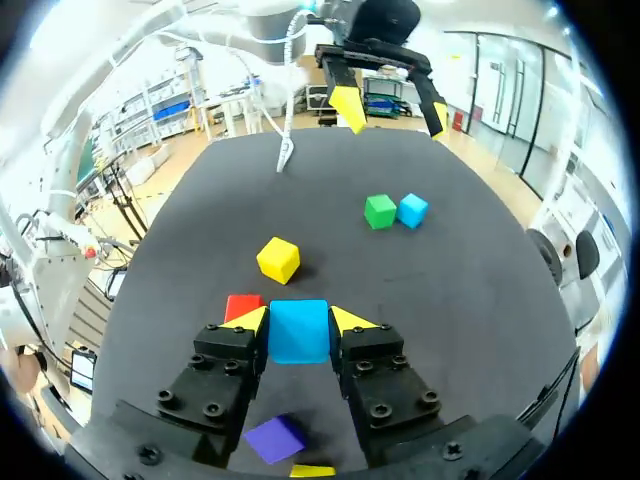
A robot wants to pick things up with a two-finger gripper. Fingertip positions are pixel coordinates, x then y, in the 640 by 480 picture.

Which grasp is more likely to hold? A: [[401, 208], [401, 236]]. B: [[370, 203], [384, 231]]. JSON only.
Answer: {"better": "B", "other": "slips"}

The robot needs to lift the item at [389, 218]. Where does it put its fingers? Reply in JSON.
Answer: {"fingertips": [[364, 200], [377, 237]]}

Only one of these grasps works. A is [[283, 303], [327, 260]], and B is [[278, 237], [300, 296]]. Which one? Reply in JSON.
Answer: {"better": "B", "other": "misses"}

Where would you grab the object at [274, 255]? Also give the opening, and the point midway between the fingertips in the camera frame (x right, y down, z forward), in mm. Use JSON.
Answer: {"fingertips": [[262, 289], [306, 250]], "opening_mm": 65, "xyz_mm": [-21, 38, 215]}

